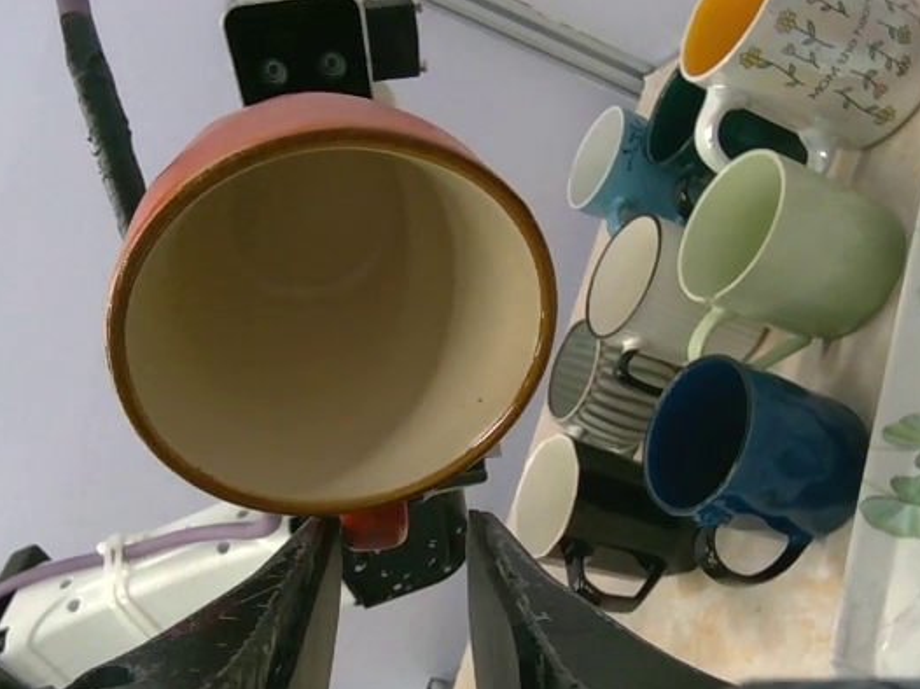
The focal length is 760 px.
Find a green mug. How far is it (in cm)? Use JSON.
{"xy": [791, 245], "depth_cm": 38.9}
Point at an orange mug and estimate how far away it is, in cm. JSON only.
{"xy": [333, 294], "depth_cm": 14.1}
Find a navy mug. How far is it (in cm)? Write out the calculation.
Position in the image: (754, 443)
Opposite edges: (709, 576), (786, 380)
Apparent size = √((786 - 709)² + (576 - 380)²) = 211 px
Actual size ≈ 10.7 cm
Distance = focal length · actual size / apparent size = 760 · 10.7 / 211 = 38.5 cm
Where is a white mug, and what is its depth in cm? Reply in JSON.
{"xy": [822, 62], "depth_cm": 41.0}
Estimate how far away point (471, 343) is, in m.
0.128
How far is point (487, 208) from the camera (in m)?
0.108
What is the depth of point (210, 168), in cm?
9.1
